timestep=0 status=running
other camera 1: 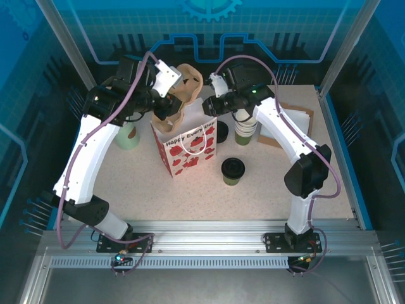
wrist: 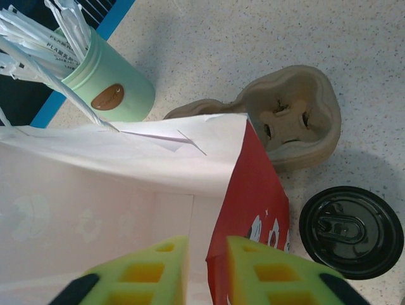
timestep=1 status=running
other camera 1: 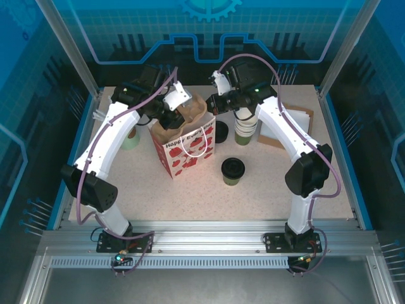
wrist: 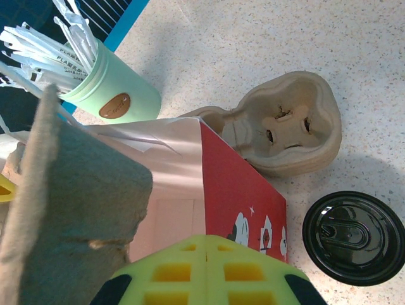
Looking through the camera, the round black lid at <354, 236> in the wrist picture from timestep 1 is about 25 centimeters away.
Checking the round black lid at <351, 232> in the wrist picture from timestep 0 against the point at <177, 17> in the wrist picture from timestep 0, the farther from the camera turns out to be the point at <177, 17> in the wrist picture from timestep 0.
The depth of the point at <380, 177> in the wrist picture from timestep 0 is 30 centimeters.
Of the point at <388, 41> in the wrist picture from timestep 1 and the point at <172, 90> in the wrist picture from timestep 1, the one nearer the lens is the point at <388, 41> in the wrist picture from timestep 1.
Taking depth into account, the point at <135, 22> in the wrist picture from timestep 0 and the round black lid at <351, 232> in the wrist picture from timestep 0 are 57 centimeters apart.
